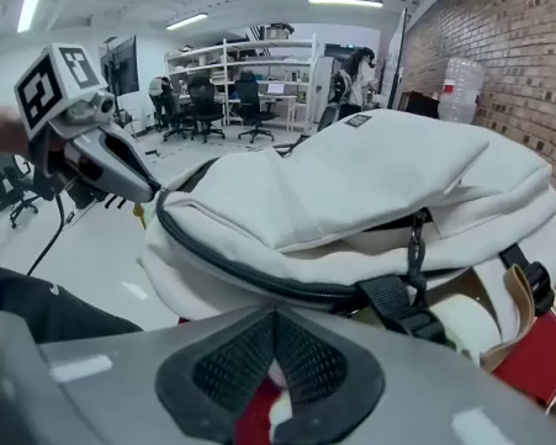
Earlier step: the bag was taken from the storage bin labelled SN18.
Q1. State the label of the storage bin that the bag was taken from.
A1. SN18

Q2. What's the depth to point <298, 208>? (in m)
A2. 0.162 m.

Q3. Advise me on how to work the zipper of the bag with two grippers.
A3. Hold the fabric steady near the zipper with one gripper while the other pulls the slider gently along its track.

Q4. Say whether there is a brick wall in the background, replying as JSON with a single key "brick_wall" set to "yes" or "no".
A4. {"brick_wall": "yes"}

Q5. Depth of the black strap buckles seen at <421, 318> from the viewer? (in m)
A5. 0.096 m.

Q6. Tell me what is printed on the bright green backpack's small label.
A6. The backpack is white or cream rather than bright green, and the print on its small dark label is too small to read.

